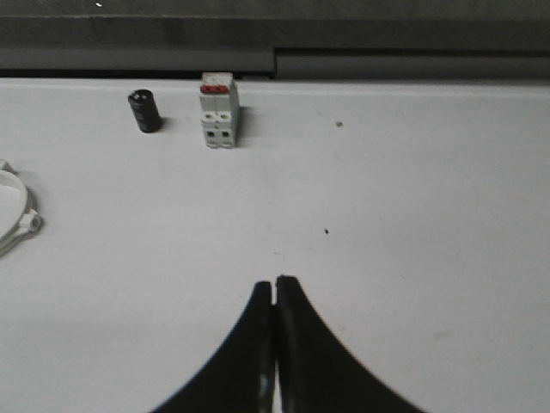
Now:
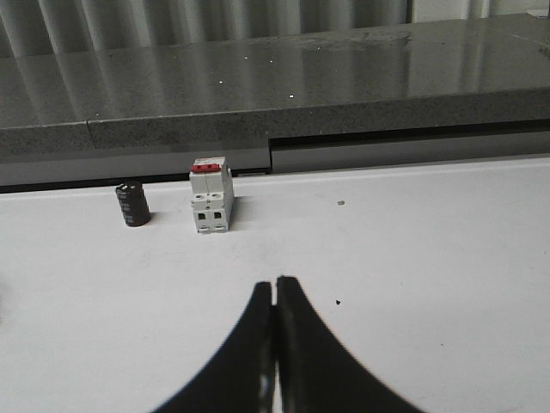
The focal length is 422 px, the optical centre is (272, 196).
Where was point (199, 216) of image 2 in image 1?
[209, 134]
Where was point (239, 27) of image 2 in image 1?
out of view
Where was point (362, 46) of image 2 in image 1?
out of view
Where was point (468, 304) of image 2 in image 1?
[430, 240]
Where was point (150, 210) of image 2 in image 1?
[161, 115]
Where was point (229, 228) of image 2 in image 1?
[236, 144]
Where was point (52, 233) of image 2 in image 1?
[70, 133]
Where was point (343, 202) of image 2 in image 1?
[341, 123]
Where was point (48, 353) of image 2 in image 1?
[92, 257]
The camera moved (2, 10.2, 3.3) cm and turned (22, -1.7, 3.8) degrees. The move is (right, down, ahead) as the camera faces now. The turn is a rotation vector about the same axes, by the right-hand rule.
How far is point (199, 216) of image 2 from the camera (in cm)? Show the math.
Match in image 1: (209, 134)
Lens distortion: small
Without the rotation = (209, 134) rotated by (-22, 1.7, -3.8) degrees = (222, 302)
Parallax in y = 302 − 216 = 86 px
Pixels from centre = 302 − 196 = 106 px
Depth = (focal length × move down − pixels from centre × move ahead) / parallax = (422 × 10.2 − 106 × 3.3) / 86 = (4304.4 − 349.8) / 86 = 3954.6 / 86 = 46.0 cm
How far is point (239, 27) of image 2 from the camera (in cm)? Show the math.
Match in image 1: out of view, so can't triangulate
Depth by eye ≈ 102.2 cm
